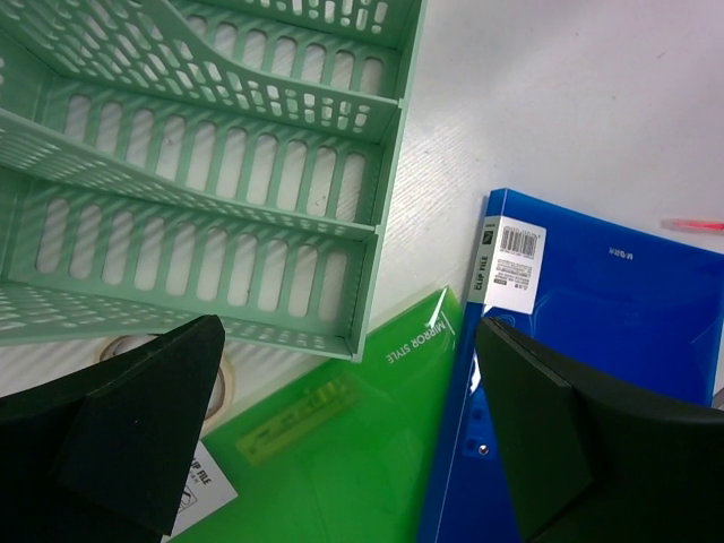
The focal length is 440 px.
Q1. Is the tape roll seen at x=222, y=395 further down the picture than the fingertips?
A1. Yes.

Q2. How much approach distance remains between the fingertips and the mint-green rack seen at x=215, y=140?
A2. 21.5 cm in the pointing direction.

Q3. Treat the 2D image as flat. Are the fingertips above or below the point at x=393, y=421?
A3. In the 2D image, the fingertips are above the point at x=393, y=421.

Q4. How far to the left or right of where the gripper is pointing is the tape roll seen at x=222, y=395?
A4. From here, 10.4 cm left.

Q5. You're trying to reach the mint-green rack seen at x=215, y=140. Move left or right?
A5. Going by the photo, left.

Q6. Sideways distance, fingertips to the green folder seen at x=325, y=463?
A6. 2.5 cm left, roughly.

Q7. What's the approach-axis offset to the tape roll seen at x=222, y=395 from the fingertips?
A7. 6.2 cm forward.

